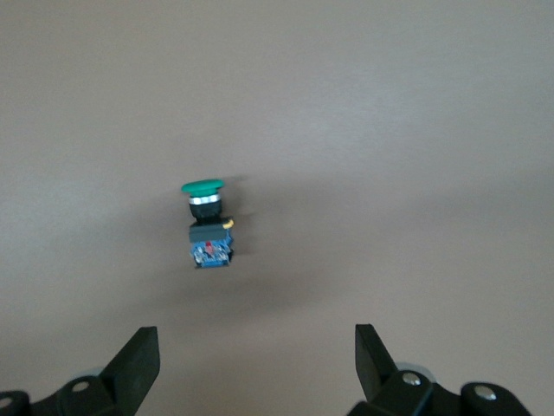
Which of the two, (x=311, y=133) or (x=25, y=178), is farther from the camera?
(x=25, y=178)

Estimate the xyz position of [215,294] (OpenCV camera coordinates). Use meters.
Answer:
(-0.066, 0.088, 0.346)

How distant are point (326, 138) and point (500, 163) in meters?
0.166

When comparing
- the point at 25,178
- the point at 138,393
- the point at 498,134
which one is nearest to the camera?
the point at 138,393

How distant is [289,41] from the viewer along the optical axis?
0.306 metres

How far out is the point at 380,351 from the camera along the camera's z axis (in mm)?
122

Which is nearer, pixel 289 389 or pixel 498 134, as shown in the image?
pixel 498 134

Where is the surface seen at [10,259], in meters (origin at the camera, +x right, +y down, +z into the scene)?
(-0.285, 0.053, 0.352)

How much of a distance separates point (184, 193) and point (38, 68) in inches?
7.29

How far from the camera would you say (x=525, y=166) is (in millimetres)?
312

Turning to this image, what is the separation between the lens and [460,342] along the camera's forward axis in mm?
340

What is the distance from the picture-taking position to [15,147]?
33.4cm

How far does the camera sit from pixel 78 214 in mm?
341

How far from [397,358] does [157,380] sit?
26.0 centimetres

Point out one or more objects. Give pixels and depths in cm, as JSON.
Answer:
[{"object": "button", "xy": [209, 227], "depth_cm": 31.3}]

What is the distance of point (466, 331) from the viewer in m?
0.339

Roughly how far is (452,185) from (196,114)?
0.831 feet

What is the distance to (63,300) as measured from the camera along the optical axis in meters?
0.356
